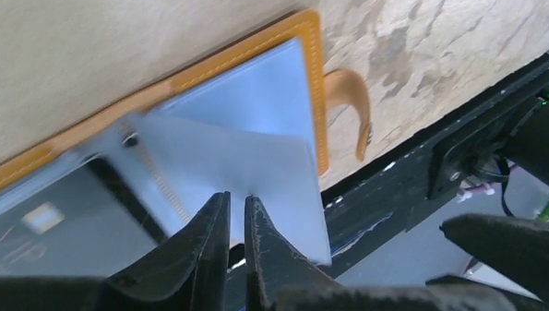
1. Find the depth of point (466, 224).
124 millimeters.
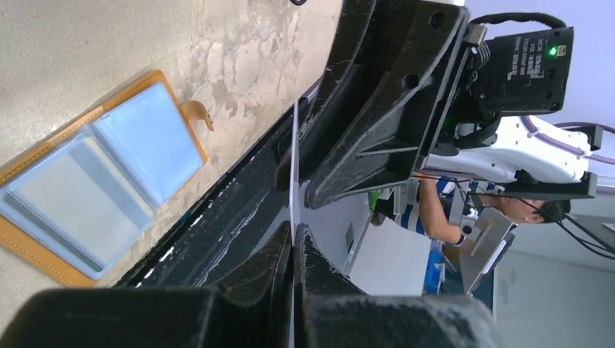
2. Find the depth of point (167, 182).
283 millimeters.
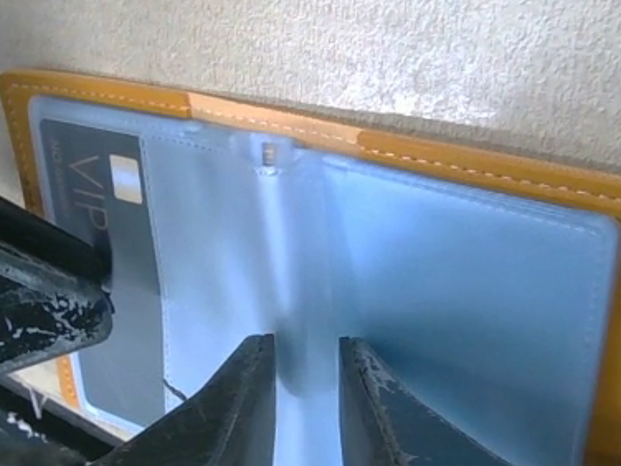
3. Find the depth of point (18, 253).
148 millimeters.
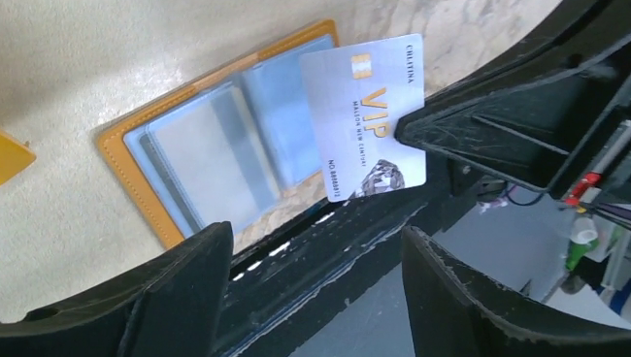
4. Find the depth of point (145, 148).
223 millimeters.
